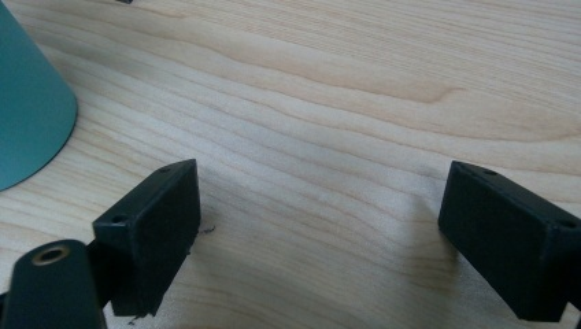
Which is closest to the camera between the spot at (87, 193) and the spot at (480, 192)?
Answer: The spot at (480, 192) is nearer the lens.
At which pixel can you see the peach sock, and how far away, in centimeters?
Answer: I can't see the peach sock here.
How far does the spot at (330, 302) lie from the point of view of this shot?
Answer: Roughly 9.7 cm.
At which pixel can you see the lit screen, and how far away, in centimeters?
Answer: I can't find the lit screen in this picture.
Find a teal cup and give the pixel.
Answer: (28, 117)
